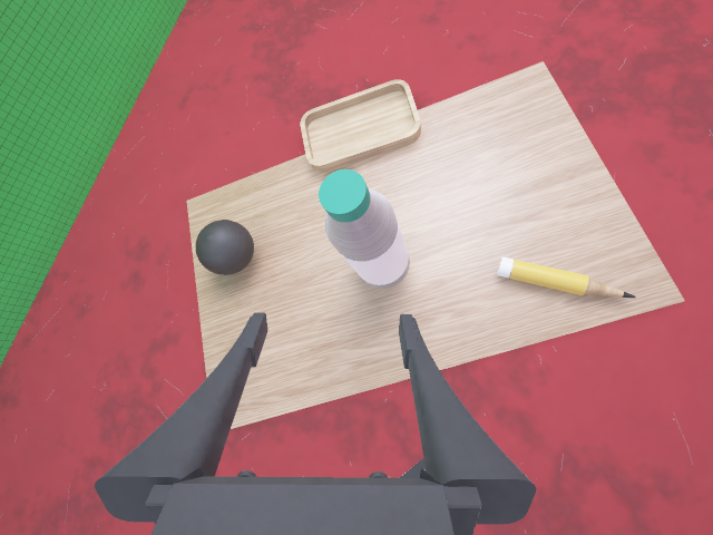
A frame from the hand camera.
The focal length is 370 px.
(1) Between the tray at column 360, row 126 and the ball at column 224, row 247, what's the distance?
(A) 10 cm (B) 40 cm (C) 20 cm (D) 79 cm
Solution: (C) 20 cm
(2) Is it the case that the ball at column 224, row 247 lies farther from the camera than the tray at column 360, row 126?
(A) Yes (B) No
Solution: (B) No
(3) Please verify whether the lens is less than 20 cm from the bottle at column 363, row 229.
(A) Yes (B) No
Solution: (B) No
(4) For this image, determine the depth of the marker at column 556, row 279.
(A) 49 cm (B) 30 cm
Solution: (B) 30 cm
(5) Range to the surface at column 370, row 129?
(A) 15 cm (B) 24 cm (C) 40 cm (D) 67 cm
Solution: (C) 40 cm
